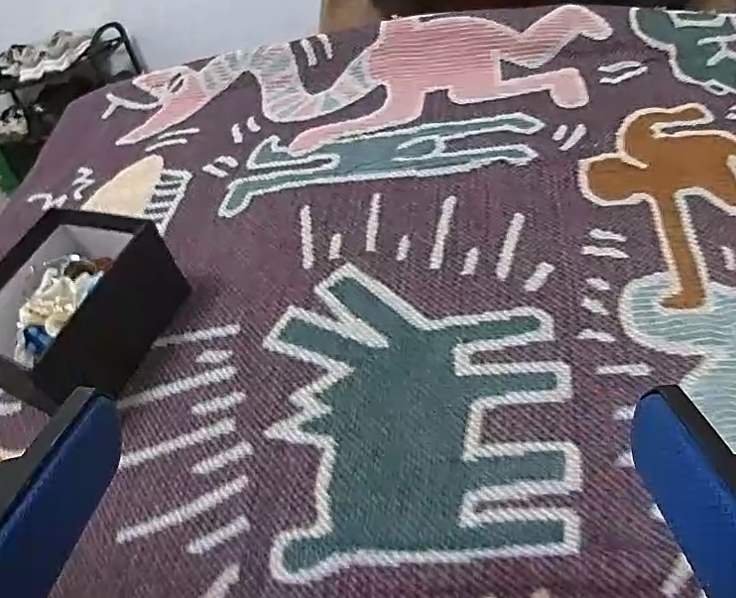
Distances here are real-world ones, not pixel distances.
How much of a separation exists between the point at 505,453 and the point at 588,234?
0.143 metres

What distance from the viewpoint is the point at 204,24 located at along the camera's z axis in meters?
1.766

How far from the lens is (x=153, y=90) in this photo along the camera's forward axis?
1.862 feet

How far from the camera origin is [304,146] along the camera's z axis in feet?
1.509

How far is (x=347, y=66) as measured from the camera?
0.511m

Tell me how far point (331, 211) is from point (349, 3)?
15.61 inches

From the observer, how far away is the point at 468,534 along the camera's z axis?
0.767 feet

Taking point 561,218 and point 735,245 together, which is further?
point 561,218

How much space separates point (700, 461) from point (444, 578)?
0.165m

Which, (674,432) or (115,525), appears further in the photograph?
(115,525)

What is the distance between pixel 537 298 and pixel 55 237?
31.0cm

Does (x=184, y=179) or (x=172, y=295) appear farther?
(x=184, y=179)

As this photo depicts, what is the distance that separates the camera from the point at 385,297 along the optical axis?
1.096ft

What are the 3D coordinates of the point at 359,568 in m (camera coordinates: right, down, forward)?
(-0.004, 0.111, 0.233)

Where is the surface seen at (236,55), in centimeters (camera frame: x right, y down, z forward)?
(-12.8, -23.2, 54.5)

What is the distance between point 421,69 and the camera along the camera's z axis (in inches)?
19.25

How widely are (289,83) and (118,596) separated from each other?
44.3 cm

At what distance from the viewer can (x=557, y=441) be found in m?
0.253

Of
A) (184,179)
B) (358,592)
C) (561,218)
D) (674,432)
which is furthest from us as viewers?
(184,179)

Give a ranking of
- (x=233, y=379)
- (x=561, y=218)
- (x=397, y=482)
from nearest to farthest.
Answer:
(x=397, y=482), (x=233, y=379), (x=561, y=218)

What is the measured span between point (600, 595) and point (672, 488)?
143 millimetres

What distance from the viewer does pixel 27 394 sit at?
12.10 inches

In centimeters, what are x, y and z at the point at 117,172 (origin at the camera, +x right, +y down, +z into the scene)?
(-22.4, -10.8, 50.5)
